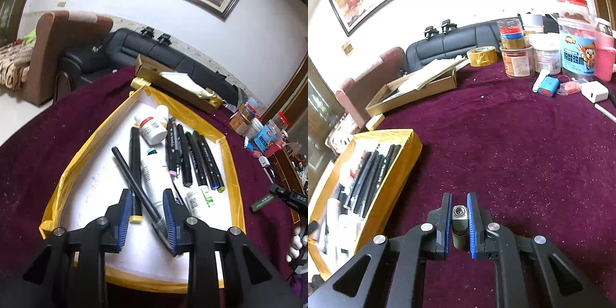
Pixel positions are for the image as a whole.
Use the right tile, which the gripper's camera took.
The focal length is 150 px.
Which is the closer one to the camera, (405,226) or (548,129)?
(405,226)

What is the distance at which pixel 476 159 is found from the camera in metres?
0.229

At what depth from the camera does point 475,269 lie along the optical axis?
134 mm

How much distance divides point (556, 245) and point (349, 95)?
1500 mm

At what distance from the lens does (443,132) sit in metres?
0.291

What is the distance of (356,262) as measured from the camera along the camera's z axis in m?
0.042

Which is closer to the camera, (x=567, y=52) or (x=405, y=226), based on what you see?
(x=405, y=226)

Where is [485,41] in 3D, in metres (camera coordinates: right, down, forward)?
(0.217, -0.999, 1.074)

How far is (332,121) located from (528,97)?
3.411 metres

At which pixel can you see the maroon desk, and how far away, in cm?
(531,165), 19.5 cm

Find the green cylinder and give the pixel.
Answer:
(459, 226)

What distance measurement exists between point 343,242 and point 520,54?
0.520 meters

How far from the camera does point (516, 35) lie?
0.259m

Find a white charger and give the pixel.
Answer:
(594, 91)

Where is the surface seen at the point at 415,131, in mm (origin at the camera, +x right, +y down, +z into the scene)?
(-101, -50, 323)

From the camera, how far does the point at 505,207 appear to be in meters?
0.171

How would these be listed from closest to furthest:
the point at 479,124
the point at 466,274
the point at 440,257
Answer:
1. the point at 440,257
2. the point at 466,274
3. the point at 479,124

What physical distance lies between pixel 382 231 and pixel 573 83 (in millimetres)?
470

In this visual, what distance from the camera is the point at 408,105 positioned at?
424mm

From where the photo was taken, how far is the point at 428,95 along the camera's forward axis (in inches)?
15.62
